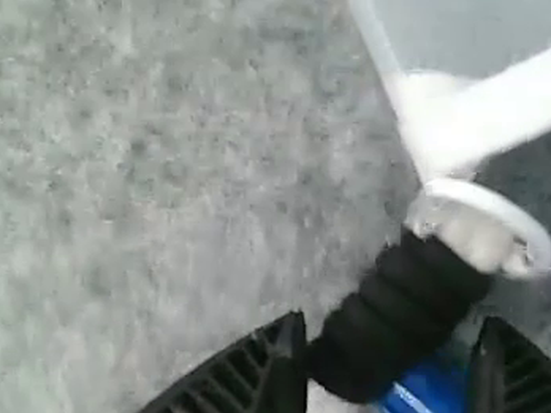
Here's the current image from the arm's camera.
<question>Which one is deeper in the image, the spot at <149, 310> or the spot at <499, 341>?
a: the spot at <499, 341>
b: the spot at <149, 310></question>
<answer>b: the spot at <149, 310></answer>
